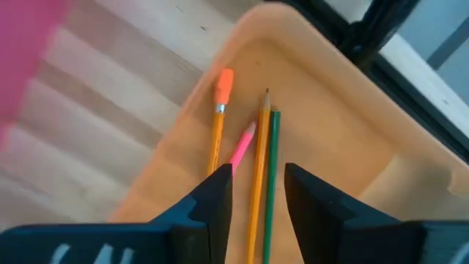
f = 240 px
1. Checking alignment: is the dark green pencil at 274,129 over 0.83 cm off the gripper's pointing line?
Yes
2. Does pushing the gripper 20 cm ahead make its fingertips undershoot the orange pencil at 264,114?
No
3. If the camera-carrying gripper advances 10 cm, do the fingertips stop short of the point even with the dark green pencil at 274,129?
No
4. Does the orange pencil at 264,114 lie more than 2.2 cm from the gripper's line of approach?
No
